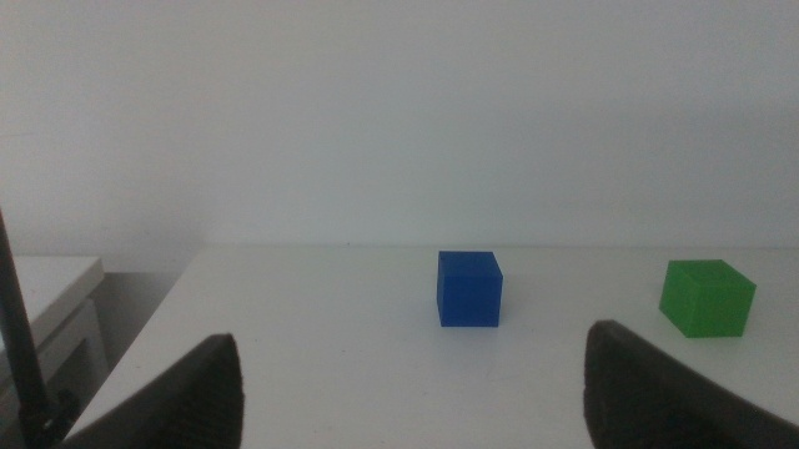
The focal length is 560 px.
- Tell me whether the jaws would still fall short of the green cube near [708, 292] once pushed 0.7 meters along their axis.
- Nope.
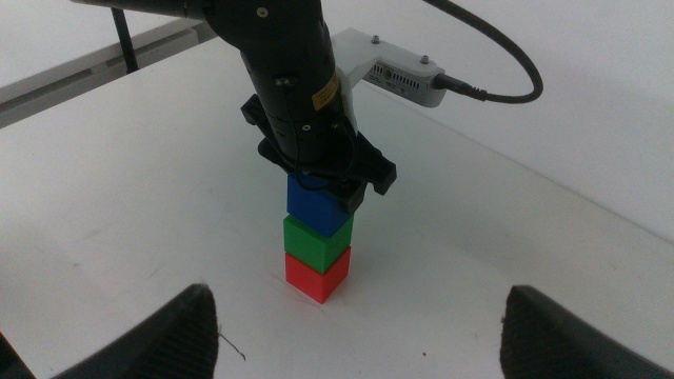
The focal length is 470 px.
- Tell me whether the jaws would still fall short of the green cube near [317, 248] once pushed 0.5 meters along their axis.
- Nope.
